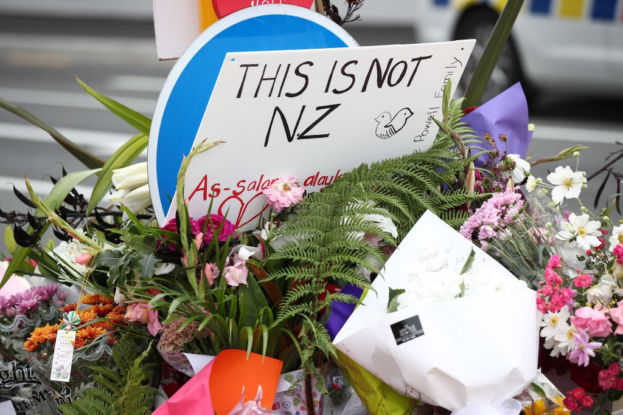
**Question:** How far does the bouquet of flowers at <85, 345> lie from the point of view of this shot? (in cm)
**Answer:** 175 cm

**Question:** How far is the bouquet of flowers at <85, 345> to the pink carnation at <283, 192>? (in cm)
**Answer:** 46 cm

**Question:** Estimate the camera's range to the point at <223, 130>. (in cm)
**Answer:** 172 cm

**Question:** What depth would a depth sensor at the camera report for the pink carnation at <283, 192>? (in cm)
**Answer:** 182 cm

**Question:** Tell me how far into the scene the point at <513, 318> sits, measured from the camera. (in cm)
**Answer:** 158 cm

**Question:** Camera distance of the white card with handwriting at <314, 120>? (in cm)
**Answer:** 180 cm

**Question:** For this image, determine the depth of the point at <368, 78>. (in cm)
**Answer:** 179 cm

